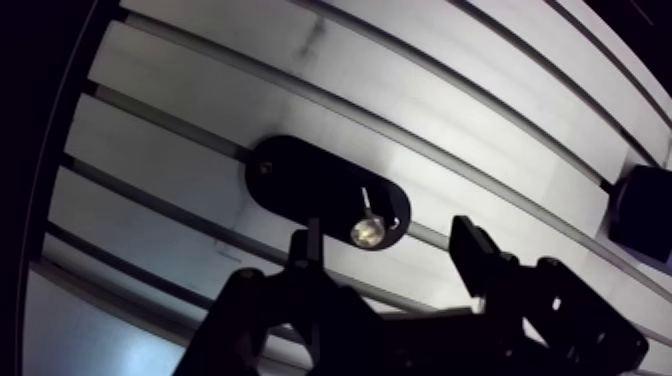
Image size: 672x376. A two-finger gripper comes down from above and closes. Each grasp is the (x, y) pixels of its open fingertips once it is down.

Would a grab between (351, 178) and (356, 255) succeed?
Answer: Yes

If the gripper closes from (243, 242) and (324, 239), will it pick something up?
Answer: No

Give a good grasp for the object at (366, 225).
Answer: [[330, 241], [382, 194]]

